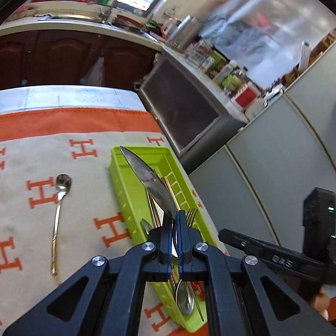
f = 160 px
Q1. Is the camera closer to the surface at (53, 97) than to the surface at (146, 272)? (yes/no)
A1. no

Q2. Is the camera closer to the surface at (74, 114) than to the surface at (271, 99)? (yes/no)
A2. yes

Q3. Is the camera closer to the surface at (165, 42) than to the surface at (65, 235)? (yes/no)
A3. no

